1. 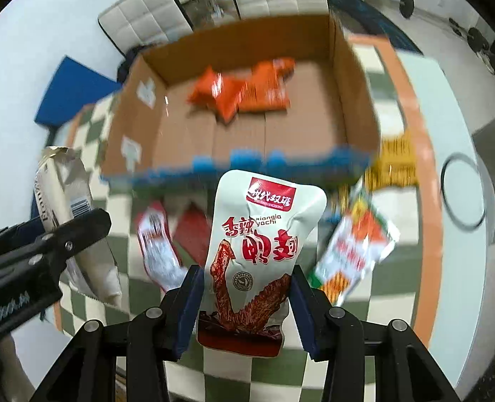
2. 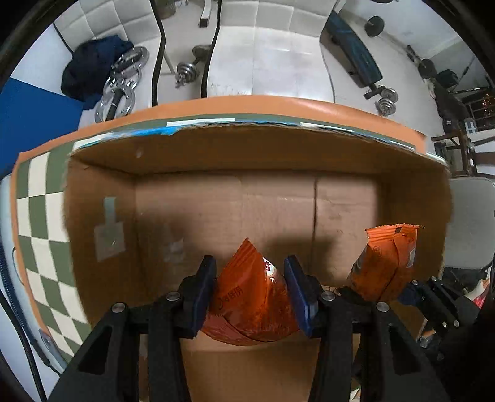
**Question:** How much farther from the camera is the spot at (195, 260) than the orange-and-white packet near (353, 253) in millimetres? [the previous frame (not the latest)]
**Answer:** 58

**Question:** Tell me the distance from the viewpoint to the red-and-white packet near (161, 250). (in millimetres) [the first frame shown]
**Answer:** 360

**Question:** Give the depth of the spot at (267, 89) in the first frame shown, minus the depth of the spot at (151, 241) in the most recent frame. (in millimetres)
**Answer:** 135

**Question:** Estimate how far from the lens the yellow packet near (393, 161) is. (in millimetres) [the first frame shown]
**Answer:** 283

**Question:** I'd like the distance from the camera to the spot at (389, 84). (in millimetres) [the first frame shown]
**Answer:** 308

